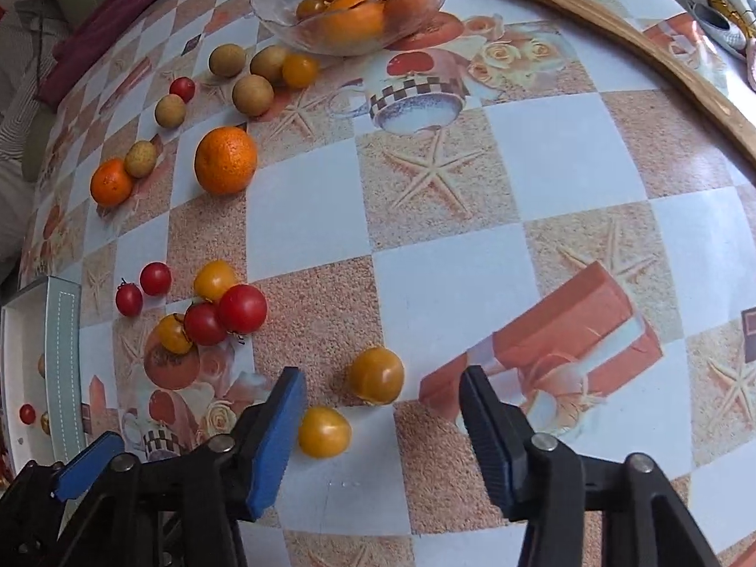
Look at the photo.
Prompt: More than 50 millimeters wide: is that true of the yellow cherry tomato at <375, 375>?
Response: no

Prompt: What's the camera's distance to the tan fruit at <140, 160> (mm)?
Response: The camera is 194 millimeters from the tan fruit at <140, 160>.

